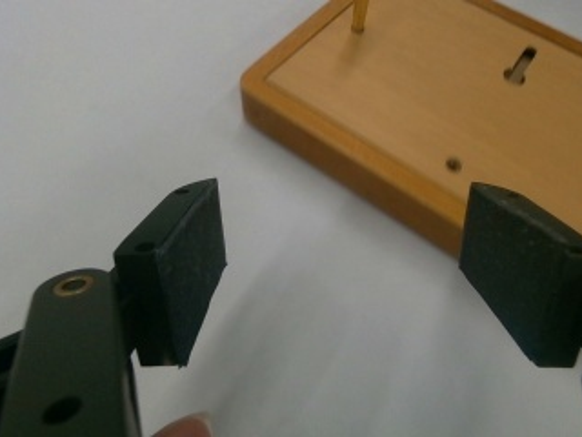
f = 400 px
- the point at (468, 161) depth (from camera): 5.5 inches
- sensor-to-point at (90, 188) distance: 6.1 inches
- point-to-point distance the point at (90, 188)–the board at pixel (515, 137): 6.5 inches
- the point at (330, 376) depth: 4.9 inches
